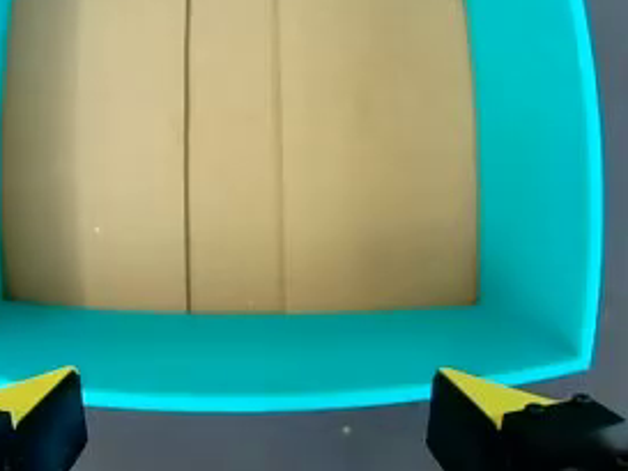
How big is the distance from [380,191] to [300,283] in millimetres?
85

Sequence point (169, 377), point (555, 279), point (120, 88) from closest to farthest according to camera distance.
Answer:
point (169, 377), point (555, 279), point (120, 88)

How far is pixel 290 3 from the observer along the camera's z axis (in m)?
0.318

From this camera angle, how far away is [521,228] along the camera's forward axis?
291 millimetres

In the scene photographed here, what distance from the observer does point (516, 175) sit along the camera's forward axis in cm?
29.5

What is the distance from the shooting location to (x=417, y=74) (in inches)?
13.22

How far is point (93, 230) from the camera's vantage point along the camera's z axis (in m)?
0.317

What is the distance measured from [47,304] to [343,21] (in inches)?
11.80

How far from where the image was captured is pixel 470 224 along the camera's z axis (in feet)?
1.151

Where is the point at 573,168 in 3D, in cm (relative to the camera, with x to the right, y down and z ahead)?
(13.9, -3.2, 23.0)

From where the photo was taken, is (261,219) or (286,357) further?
(261,219)

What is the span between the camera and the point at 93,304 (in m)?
0.320

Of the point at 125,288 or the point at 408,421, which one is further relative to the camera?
the point at 408,421

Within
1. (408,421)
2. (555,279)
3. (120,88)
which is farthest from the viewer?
(408,421)

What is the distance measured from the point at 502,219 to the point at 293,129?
15.7 centimetres

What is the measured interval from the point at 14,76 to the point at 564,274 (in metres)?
0.389

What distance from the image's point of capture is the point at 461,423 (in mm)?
96

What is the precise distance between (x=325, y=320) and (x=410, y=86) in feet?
0.576

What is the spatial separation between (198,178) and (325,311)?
0.128 metres

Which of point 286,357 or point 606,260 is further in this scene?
point 606,260

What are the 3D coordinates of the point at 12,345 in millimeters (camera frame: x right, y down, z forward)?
(-167, 67, 233)

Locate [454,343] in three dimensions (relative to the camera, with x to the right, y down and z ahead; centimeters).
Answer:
(8.1, 6.3, 26.8)

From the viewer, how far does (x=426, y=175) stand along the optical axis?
13.52 inches
